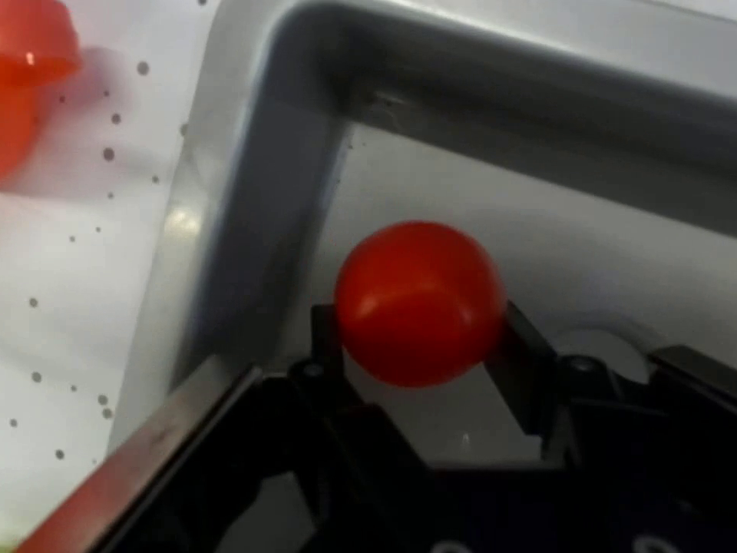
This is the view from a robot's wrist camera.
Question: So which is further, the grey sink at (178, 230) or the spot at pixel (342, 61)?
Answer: I'd go with the spot at pixel (342, 61).

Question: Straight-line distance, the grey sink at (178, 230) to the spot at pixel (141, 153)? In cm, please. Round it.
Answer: Roughly 2 centimeters in a straight line.

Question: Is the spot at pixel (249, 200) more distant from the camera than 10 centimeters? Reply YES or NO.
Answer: YES.

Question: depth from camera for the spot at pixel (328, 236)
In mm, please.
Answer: Close to 192 millimeters.

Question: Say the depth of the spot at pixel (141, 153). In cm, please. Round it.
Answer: Approximately 14 centimeters.

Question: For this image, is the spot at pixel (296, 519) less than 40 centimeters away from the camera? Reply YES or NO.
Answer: YES.

